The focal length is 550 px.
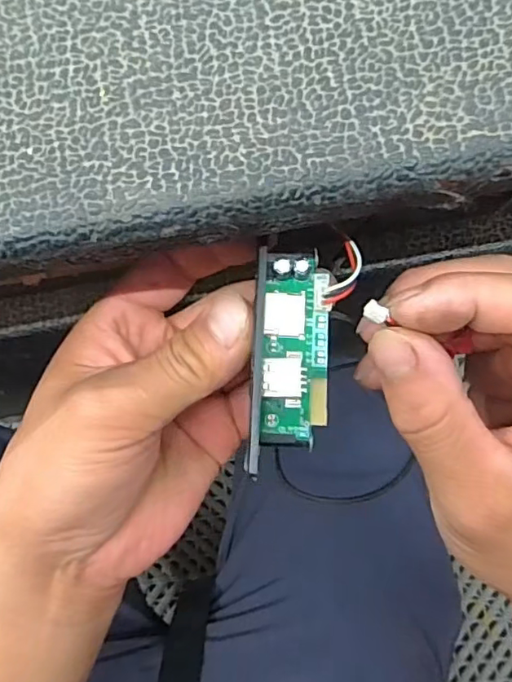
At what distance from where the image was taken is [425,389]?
167 mm

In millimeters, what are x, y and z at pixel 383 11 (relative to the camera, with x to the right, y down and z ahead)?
(36, -92, 149)

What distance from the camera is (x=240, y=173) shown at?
5.72 inches

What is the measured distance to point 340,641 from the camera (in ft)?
1.33

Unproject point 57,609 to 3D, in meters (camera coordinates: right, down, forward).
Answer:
(-0.070, 0.095, 0.202)

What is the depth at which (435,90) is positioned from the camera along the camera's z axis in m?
0.14

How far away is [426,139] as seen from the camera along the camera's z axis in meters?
0.14

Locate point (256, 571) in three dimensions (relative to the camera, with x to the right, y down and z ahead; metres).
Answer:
(0.001, 0.181, 0.443)

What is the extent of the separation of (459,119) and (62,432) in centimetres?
14.7

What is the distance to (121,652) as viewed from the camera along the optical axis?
43.1cm

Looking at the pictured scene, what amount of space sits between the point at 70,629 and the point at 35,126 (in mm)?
174

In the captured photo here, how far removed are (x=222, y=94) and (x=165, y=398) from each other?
94mm

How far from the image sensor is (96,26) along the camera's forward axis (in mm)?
153

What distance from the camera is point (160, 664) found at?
0.42 m

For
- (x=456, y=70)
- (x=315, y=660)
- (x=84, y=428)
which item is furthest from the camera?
(x=315, y=660)

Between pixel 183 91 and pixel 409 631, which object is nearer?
pixel 183 91

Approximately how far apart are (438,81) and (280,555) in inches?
14.72

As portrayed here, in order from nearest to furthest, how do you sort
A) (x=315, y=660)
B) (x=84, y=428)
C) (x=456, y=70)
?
(x=456, y=70) → (x=84, y=428) → (x=315, y=660)

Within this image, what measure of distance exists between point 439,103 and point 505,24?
0.03 meters

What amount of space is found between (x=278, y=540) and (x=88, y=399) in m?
0.31

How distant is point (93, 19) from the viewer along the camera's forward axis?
0.15 metres

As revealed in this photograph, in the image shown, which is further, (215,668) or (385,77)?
(215,668)

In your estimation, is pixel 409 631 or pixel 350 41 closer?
pixel 350 41
